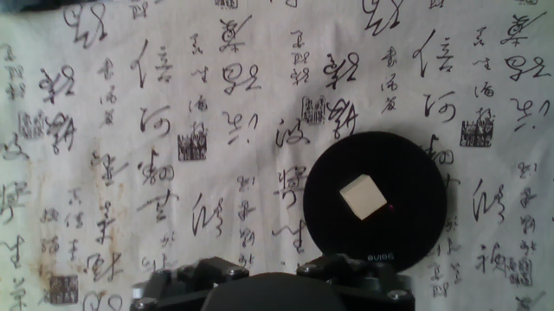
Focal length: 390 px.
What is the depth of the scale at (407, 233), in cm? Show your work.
Real size ≈ 14.8 cm
Edge pixels: (306, 181), (445, 214)
Size in pixels = √((445 - 306)² + (214 - 181)²) = 143 px
Distance = focal length · real size / size in pixels = 390 · 14.8 / 143 = 40.4 cm
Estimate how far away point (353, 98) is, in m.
0.423
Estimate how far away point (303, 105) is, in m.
0.419
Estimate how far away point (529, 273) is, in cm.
42.5
